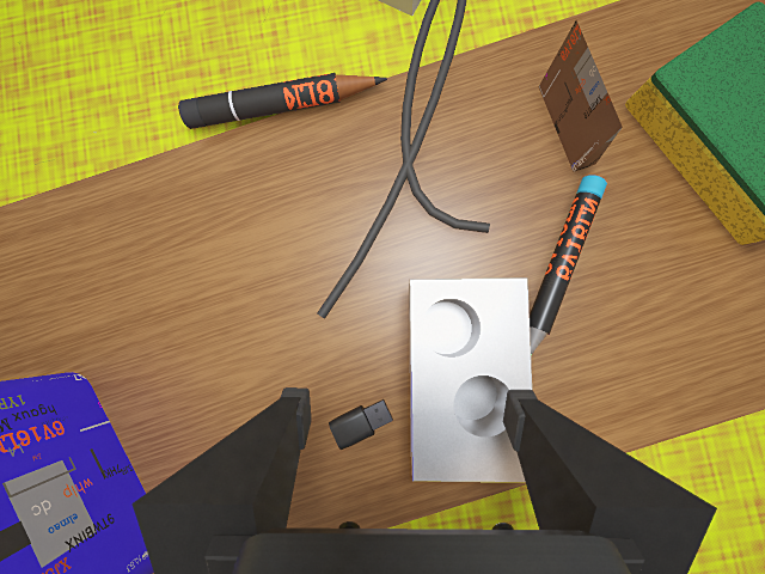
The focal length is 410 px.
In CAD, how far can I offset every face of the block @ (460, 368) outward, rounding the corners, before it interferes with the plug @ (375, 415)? about 0.9 cm
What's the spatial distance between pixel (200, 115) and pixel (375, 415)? about 19.5 cm
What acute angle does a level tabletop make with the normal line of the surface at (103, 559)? about 0°
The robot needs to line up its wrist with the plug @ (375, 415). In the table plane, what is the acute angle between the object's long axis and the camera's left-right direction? about 26°
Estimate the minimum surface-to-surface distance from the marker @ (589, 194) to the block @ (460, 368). about 0.6 cm
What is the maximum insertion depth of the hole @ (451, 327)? about 2.6 cm
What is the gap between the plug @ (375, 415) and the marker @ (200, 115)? about 17.1 cm
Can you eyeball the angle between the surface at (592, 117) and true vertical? about 0°
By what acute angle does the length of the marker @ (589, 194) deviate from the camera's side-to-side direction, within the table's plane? about 67°
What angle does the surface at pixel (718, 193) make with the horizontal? about 90°
